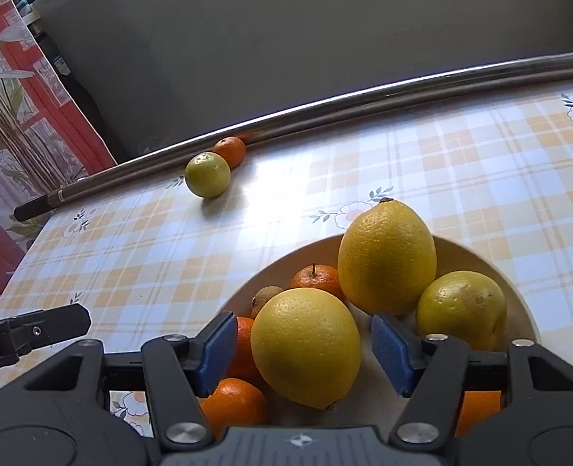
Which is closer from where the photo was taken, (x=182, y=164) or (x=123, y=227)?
(x=123, y=227)

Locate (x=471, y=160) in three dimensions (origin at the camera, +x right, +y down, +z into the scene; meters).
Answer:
(0.151, -0.059, 0.294)

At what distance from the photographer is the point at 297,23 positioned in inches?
49.17

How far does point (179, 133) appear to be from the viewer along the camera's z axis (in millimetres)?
1665

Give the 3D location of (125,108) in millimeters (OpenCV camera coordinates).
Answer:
(-725, -551, 1598)

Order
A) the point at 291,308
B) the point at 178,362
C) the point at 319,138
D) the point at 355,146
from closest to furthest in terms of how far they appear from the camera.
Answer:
the point at 178,362, the point at 291,308, the point at 355,146, the point at 319,138

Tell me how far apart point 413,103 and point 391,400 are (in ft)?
0.99

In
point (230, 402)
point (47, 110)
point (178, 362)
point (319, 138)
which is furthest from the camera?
point (47, 110)

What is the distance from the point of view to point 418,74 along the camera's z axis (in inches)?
51.63

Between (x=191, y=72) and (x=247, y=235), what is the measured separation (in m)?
1.32

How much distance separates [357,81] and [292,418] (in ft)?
4.51

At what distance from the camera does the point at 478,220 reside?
0.824ft

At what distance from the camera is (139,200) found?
47.5cm

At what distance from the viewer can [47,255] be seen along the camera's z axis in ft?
1.58

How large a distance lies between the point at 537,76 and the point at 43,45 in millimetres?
1752

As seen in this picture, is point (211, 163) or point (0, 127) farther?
point (0, 127)

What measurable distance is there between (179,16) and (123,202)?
43.82 inches

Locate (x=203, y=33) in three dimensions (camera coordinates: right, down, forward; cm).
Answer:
(-31.5, -74.1, 132.1)

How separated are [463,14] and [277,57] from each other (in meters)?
0.69

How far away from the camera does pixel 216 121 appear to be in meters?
1.60

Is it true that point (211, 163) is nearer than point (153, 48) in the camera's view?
Yes

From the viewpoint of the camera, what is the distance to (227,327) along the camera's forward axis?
0.12m

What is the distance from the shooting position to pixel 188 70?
4.734ft
